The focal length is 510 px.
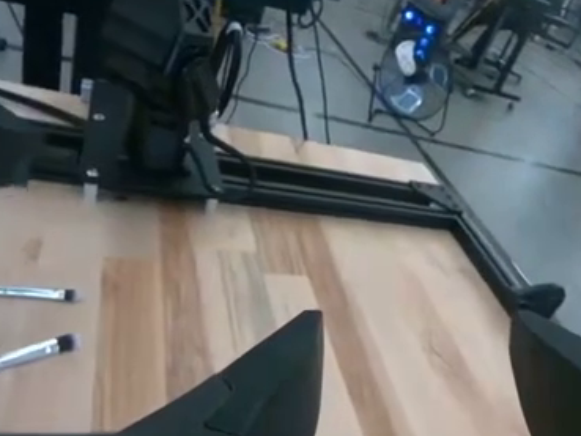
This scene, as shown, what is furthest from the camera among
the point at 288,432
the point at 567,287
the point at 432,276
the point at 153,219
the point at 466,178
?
the point at 466,178

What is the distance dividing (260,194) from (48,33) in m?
0.503

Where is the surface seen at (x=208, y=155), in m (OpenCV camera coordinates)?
(-0.080, -0.063, 0.536)

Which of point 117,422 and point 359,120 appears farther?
point 359,120

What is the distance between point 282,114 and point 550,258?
1657mm

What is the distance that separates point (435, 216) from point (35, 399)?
18.23 inches

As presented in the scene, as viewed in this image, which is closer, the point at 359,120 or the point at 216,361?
the point at 216,361

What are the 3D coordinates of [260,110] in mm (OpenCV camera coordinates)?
(-149, -579, 2849)

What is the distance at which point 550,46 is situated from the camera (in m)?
5.156

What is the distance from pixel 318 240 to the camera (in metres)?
0.537

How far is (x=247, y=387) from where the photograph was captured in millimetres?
70

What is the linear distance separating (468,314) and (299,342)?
1.521 feet

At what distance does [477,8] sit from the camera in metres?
4.056

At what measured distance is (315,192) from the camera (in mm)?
583

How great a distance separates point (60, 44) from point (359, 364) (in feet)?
2.348

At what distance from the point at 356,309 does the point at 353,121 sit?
280.1cm

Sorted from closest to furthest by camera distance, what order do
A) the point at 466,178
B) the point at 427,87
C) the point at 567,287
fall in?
the point at 567,287 < the point at 466,178 < the point at 427,87

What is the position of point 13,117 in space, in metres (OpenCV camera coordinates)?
(-0.126, -0.046, 0.257)

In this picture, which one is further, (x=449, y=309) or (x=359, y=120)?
(x=359, y=120)

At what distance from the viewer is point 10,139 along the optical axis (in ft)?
0.816

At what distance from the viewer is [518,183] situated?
126.52 inches

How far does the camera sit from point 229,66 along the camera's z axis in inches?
53.10

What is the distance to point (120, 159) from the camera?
49.9cm
